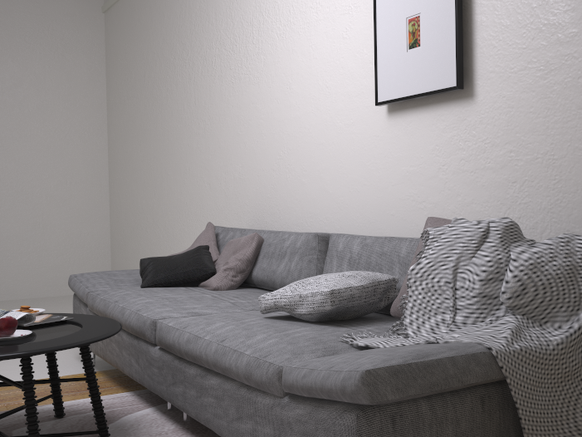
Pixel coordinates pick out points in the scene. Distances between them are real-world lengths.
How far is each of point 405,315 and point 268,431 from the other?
600 mm

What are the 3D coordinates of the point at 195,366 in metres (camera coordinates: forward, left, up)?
(2.69, 0.35, -0.54)

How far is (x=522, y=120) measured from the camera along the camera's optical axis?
279 centimetres

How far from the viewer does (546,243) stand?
228 cm

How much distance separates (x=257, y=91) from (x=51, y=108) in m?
3.54

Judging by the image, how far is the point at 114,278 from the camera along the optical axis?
14.0 ft

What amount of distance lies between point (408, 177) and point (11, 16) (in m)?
5.38

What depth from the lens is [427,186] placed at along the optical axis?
3.28 metres

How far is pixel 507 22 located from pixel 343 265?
1.21m

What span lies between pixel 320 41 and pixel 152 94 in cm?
281

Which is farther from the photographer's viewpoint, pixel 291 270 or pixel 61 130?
pixel 61 130

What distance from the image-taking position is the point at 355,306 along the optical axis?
267cm

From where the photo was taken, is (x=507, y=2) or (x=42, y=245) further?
(x=42, y=245)

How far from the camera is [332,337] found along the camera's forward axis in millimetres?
2371

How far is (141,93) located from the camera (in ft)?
22.0

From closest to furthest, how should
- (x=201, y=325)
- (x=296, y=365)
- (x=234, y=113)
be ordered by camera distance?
(x=296, y=365), (x=201, y=325), (x=234, y=113)

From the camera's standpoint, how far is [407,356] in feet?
6.06

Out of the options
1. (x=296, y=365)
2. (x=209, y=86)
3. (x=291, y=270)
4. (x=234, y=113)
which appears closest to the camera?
(x=296, y=365)

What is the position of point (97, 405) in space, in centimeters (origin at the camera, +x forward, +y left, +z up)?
(279, 73, -71)

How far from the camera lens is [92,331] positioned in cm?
268

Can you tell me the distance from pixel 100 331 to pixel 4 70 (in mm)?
5352

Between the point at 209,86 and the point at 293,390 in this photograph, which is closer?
the point at 293,390

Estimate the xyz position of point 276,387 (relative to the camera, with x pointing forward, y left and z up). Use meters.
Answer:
(2.12, 0.04, -0.49)
